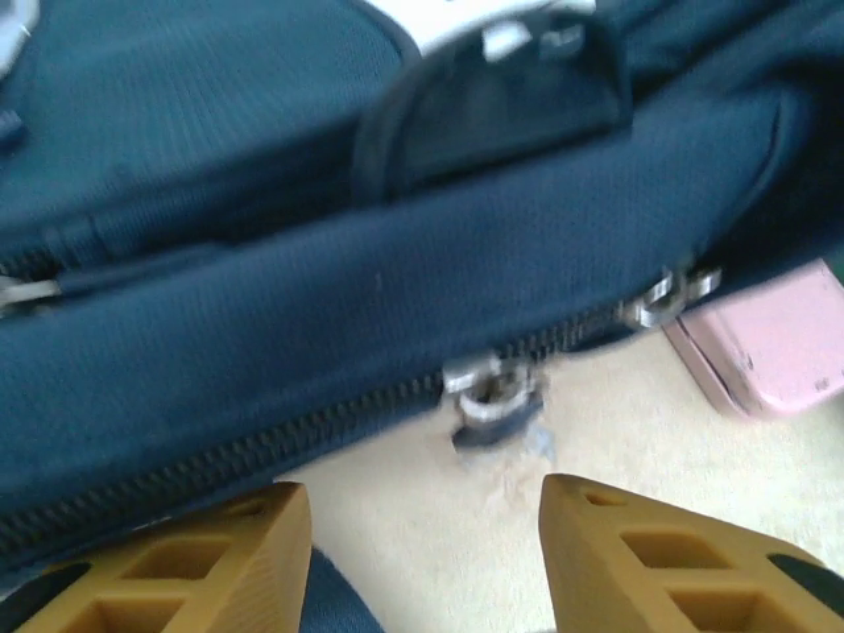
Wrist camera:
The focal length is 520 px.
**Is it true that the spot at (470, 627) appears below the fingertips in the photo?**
Yes.

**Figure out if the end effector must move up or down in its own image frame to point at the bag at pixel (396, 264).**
Up.

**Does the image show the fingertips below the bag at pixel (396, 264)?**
Yes.

